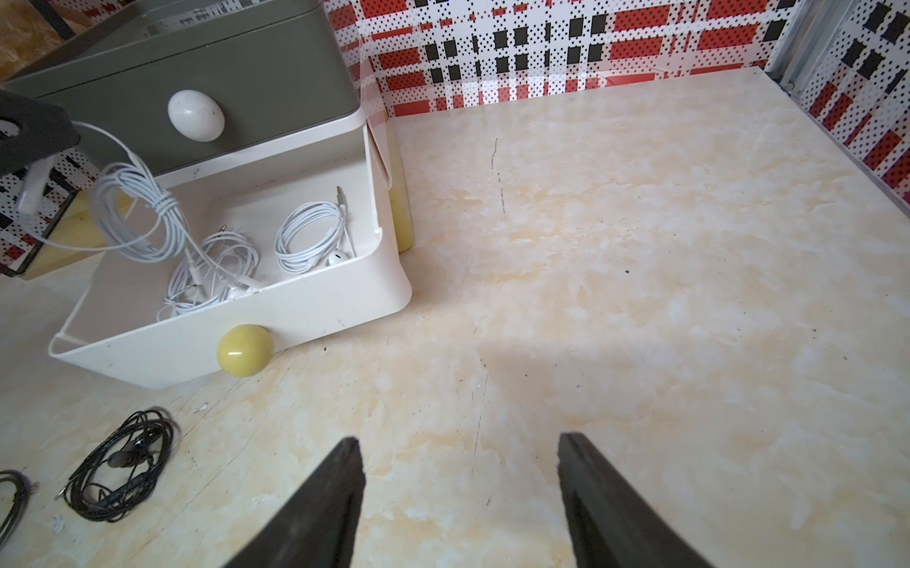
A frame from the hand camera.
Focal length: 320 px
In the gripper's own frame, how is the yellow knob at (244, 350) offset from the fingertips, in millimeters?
Using the gripper's own axes, the move from the fingertips to the yellow knob at (244, 350) is 124 millimeters to the left, 29 millimeters down and 83 millimeters forward.

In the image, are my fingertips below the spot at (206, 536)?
No.

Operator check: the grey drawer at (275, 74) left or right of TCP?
Should be left.

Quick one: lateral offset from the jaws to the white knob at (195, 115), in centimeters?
It's 16.9 centimeters to the left.

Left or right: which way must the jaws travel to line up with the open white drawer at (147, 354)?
I'm going with left.

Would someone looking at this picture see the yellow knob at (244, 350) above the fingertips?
Yes.

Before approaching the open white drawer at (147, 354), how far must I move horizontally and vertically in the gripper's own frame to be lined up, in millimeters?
Shift 189 millimeters to the left and 36 millimeters down.

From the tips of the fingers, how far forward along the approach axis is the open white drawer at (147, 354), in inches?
Something like 3.5 inches.

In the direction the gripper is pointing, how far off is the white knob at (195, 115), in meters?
Around 0.160 meters to go.

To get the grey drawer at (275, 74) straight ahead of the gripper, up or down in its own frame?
In the gripper's frame, pointing straight at the grey drawer at (275, 74) requires the gripper to move up.

